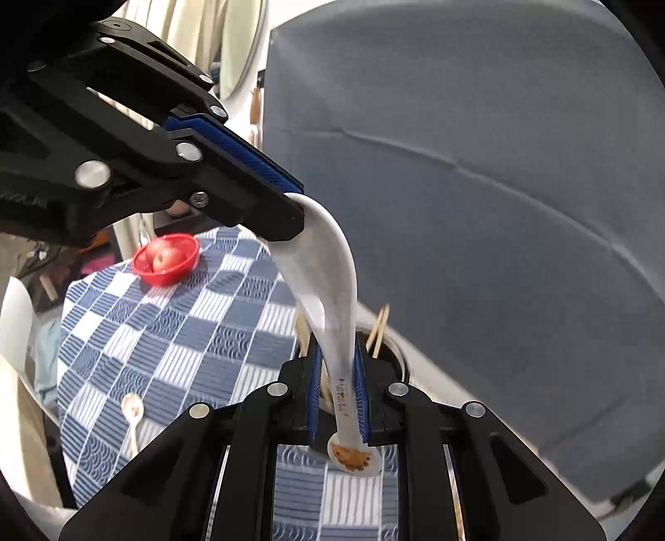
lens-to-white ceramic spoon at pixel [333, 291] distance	10.3 cm
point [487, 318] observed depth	29.0 cm
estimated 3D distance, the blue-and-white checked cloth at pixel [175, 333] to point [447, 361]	48.1 cm
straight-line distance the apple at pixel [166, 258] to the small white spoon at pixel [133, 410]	32.4 cm
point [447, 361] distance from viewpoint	36.6 cm
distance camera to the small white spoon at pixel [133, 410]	26.2 cm
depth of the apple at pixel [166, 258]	46.9 cm
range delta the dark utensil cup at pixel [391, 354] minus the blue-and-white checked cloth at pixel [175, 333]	-16.2 cm
